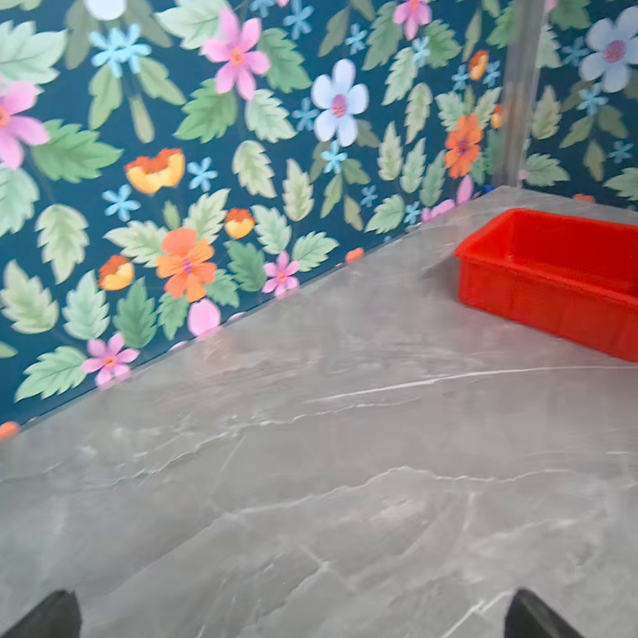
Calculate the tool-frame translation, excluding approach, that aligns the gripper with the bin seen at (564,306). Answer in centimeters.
24.5 cm right, 5.2 cm down
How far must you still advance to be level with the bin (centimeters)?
about 32.5 cm
